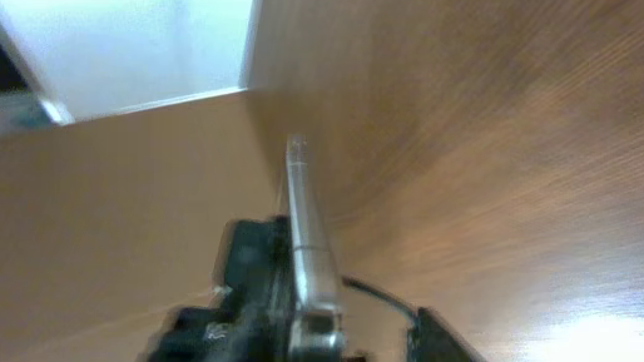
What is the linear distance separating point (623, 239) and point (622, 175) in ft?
0.123

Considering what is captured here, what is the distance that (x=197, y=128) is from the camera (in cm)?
86.2

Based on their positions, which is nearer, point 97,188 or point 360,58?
point 360,58

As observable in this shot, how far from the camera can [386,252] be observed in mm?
496

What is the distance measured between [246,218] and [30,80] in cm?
42.7

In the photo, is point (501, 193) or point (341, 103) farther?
point (341, 103)

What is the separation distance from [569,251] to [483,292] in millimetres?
106

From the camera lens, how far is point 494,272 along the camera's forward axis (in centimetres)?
32.6

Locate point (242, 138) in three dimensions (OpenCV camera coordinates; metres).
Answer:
(-0.168, -0.091, 0.878)

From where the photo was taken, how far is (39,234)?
73.1cm

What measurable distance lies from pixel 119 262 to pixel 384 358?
1.614ft

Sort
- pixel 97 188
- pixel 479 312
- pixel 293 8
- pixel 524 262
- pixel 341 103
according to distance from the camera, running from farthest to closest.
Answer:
pixel 97 188, pixel 293 8, pixel 341 103, pixel 479 312, pixel 524 262

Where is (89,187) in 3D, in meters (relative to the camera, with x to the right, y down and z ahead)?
(-0.429, 0.011, 0.774)

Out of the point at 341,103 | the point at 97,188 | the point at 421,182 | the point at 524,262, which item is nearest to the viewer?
the point at 524,262

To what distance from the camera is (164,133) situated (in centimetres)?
84.1

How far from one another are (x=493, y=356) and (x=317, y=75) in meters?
0.395

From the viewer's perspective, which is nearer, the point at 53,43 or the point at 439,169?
the point at 439,169

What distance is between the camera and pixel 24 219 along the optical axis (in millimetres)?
733

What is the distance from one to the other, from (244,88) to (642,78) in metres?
0.815

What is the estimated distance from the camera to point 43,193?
752 mm

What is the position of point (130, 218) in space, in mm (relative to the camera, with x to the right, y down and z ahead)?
(-354, 70, 774)

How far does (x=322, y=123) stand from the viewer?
583mm

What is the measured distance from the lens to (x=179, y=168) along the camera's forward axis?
32.47 inches
